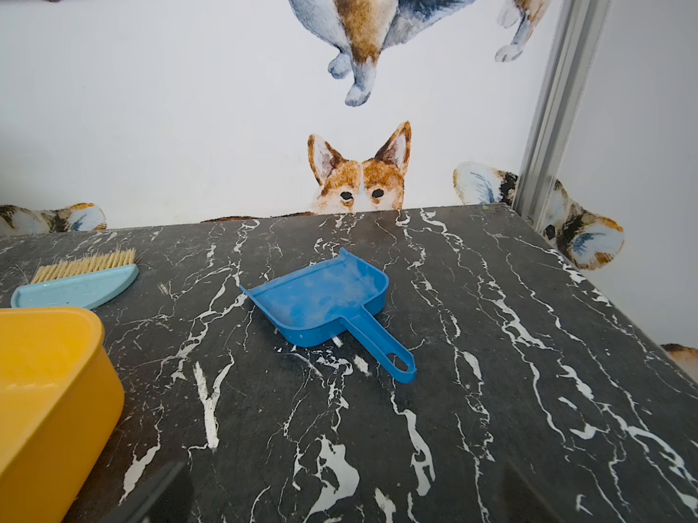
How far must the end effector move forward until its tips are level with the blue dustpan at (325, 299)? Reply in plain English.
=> Around 22.3 centimeters to go.
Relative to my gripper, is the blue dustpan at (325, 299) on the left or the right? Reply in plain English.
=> Left for the blue dustpan at (325, 299).
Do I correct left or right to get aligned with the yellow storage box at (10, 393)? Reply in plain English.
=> Pretty sure it's left.
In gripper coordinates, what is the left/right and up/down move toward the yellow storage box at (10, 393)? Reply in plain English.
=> Shift 25.9 centimeters left and 8.9 centimeters down.
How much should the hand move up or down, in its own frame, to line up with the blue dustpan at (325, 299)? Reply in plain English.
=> Shift 6.2 centimeters down.
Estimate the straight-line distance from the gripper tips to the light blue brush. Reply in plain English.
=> Something like 40.7 centimeters.
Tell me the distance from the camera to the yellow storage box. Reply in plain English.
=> It's roughly 24.9 centimeters from the lens.
